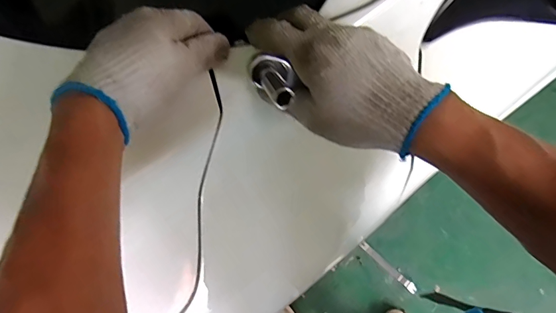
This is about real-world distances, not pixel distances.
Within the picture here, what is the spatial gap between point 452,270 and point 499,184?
3.753 ft

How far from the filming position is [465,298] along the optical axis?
1290 mm

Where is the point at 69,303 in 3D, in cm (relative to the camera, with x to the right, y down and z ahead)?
(-10.6, 7.5, 21.0)

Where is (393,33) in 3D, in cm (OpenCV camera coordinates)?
(11.3, -12.0, 40.3)

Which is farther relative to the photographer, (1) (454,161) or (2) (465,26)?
(2) (465,26)

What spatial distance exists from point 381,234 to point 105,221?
1.215 metres

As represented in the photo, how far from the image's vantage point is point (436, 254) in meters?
1.313

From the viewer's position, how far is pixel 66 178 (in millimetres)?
237

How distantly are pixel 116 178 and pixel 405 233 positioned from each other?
1.210 m

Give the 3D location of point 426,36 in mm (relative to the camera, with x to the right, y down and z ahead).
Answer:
(148, -120, 413)

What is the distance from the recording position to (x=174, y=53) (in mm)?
303

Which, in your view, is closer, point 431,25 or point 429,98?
point 429,98

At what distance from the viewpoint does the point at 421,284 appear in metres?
1.345

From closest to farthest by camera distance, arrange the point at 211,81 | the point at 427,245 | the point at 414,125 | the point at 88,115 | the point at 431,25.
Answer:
the point at 88,115 → the point at 414,125 → the point at 211,81 → the point at 431,25 → the point at 427,245

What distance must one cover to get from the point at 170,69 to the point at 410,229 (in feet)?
3.884

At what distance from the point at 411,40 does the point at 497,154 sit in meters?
0.174

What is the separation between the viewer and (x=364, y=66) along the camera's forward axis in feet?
0.947

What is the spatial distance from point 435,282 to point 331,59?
123.1cm

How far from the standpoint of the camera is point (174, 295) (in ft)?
1.405

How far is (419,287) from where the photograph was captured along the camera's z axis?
1.346m

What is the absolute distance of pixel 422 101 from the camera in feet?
0.920

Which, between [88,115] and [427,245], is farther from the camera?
[427,245]

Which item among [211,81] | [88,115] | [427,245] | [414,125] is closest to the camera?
[88,115]
